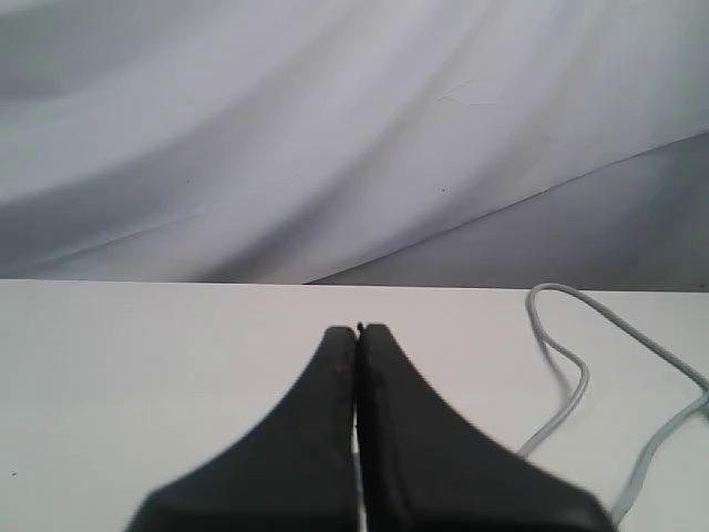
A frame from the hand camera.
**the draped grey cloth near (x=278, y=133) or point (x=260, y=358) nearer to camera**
point (x=260, y=358)

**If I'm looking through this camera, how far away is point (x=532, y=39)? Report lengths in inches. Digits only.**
33.1

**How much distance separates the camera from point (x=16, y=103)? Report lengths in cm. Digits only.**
78.1

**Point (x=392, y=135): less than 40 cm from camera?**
No

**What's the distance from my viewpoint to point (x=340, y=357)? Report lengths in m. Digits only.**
0.098

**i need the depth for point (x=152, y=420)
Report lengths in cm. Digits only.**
45.0

